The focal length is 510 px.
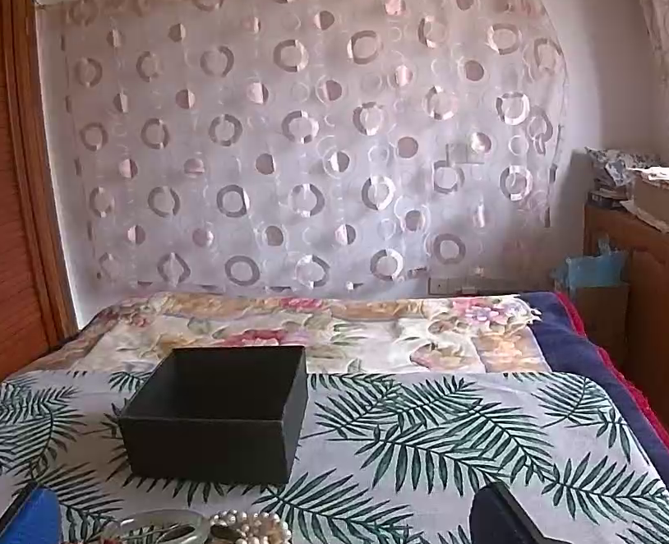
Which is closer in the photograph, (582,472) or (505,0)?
(582,472)

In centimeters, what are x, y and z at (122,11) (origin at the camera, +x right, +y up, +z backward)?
(-92.2, 126.0, -199.7)

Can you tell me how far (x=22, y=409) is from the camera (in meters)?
0.455

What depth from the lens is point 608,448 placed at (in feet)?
1.164

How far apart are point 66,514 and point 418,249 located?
202.8 cm

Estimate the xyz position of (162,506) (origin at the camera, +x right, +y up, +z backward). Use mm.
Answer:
(-121, -167, -319)

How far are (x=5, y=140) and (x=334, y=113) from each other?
132.7 centimetres

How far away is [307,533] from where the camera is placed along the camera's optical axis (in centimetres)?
29.5

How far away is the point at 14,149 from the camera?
3.976 feet

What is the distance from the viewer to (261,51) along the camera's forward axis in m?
2.040

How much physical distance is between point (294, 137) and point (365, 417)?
1.853 meters

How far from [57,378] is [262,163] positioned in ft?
5.728

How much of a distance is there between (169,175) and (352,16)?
3.550 feet

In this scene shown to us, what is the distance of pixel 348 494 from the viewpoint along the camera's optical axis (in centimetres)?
33.2

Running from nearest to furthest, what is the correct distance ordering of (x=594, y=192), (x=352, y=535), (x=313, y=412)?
(x=352, y=535) < (x=313, y=412) < (x=594, y=192)

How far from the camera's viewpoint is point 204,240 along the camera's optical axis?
226.0cm

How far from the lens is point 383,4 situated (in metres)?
1.966

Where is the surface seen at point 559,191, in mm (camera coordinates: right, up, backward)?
(1017, 389, -2119)

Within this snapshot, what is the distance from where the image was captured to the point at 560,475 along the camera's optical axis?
1.096 feet

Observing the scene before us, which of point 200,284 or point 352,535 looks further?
point 200,284

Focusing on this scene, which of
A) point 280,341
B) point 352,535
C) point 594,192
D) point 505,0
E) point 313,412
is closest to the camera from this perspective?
point 352,535

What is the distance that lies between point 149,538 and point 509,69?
2.204 meters

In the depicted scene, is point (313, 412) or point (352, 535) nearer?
point (352, 535)
